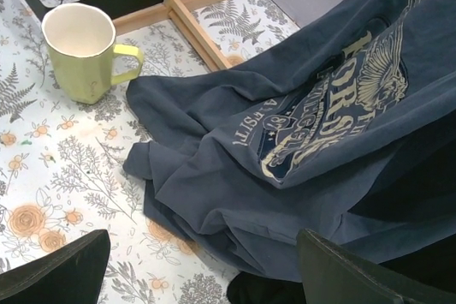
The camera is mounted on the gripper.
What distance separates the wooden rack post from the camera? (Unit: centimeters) I'd say 54.6 centimeters.
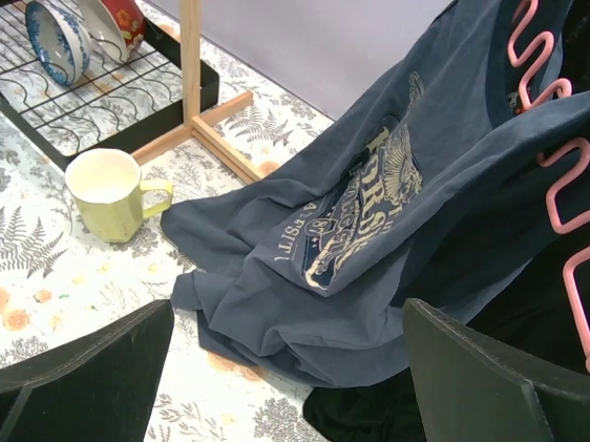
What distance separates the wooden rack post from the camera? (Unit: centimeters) I'd say 65.1 centimeters.
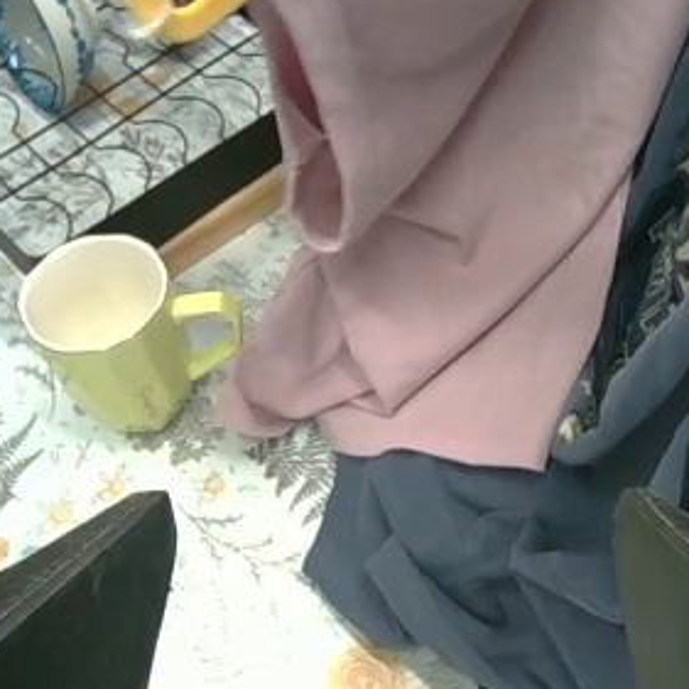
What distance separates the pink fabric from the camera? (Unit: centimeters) I'd say 38.2 centimeters.
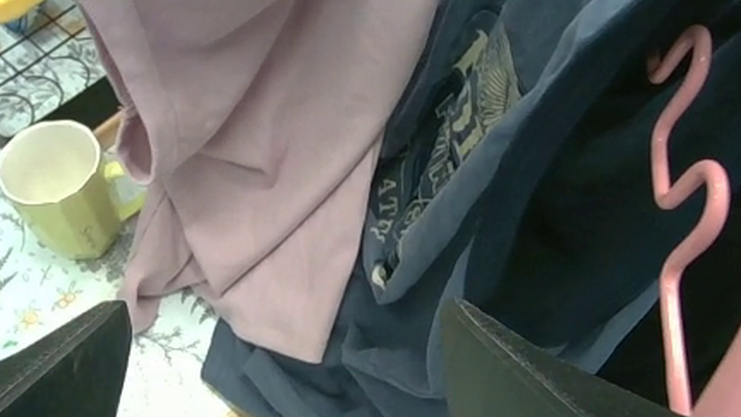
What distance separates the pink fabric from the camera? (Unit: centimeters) I'd say 37.5 centimeters.
